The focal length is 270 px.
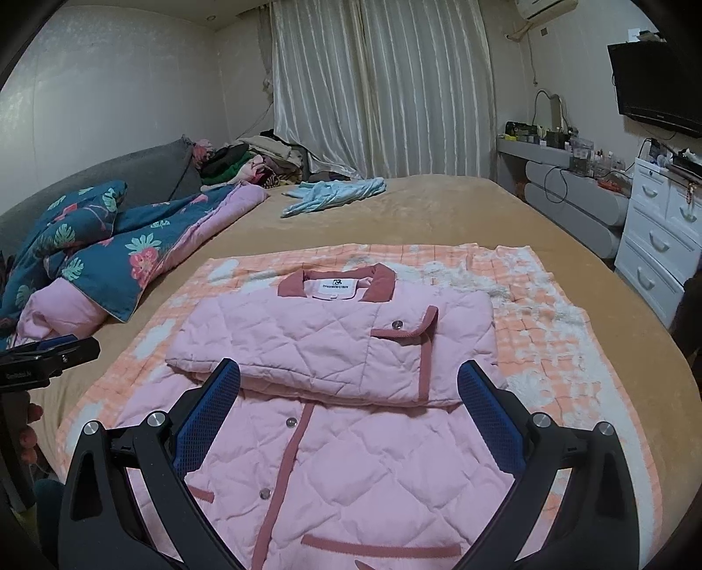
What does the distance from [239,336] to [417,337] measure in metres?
0.253

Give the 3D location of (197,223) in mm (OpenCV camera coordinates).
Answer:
(-610, -260, 946)

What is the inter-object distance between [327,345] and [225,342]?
162 mm

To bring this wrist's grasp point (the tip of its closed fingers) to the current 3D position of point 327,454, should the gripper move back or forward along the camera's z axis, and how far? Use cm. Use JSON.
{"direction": "forward", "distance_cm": 11.8}

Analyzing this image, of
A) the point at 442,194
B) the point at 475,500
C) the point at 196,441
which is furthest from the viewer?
the point at 442,194

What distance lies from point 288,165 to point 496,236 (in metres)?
1.984

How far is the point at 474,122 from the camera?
208.8cm

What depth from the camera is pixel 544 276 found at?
1.600 feet

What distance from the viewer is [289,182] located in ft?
7.368

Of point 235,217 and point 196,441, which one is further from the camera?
point 235,217

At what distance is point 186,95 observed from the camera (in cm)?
174.1

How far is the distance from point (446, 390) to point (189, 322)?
436 mm

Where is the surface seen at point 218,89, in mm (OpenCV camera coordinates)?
(-1475, -2242, 2164)

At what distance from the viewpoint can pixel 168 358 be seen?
0.367 m

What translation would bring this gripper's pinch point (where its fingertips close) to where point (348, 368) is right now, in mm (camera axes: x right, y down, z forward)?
(-2, 60, 182)

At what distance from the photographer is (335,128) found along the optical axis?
2.331 m

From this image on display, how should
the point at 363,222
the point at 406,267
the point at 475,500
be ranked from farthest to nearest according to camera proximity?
the point at 363,222
the point at 406,267
the point at 475,500

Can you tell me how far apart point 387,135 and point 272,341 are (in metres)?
2.563

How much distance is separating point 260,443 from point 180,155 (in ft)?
7.303

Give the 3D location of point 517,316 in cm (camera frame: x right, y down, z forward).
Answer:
(30.0, 5.1, 40.8)

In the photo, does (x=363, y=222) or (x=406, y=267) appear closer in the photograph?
(x=406, y=267)

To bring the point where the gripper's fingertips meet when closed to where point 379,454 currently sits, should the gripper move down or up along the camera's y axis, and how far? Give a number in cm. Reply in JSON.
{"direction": "down", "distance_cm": 13.7}

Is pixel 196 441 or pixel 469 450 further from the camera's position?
pixel 469 450

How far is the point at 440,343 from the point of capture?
13.36 inches

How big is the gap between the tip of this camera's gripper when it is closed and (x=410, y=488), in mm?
181

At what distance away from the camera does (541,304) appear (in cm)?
41.9

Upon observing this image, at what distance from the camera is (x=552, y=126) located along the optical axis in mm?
1800
